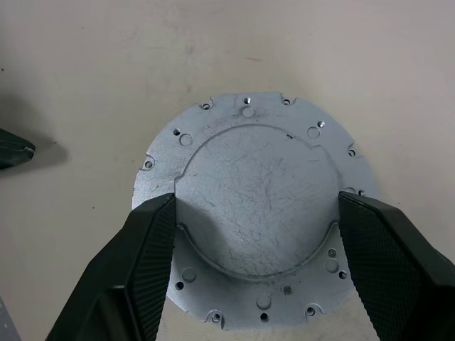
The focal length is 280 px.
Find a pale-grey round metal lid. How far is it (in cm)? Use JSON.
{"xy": [257, 166], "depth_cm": 10.0}
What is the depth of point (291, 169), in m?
0.100
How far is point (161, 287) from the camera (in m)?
0.075
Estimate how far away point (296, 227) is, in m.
0.094
